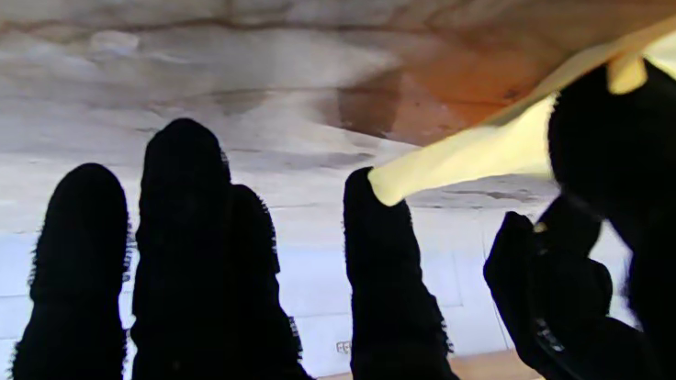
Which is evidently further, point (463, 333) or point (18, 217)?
point (463, 333)

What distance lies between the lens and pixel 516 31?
8.5 centimetres

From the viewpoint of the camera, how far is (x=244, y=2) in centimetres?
7.0

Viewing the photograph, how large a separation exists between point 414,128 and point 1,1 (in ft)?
0.323

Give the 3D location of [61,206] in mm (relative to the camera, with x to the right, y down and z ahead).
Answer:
(-59, 4, 101)

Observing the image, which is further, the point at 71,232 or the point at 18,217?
the point at 18,217

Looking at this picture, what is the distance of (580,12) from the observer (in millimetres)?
80

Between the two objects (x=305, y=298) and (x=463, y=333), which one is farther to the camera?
(x=463, y=333)

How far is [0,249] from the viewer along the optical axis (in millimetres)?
316

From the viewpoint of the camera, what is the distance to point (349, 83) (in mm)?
102

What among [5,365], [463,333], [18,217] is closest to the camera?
[18,217]

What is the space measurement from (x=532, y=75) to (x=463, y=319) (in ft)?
1.608

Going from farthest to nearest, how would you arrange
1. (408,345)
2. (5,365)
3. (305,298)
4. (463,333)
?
(463,333) > (305,298) > (5,365) > (408,345)

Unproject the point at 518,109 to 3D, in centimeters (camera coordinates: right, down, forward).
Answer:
(4.0, -1.9, 11.8)

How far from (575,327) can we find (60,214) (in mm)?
152

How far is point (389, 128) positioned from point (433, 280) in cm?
43.7

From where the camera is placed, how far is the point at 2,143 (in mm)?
128

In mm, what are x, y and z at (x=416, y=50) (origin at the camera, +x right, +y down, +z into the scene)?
(14, -25, 89)

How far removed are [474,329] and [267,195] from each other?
1.362 ft

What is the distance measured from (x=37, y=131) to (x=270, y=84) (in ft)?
0.217

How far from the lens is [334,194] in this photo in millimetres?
217

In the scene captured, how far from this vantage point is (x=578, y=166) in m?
0.077

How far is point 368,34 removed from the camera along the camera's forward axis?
0.082 m
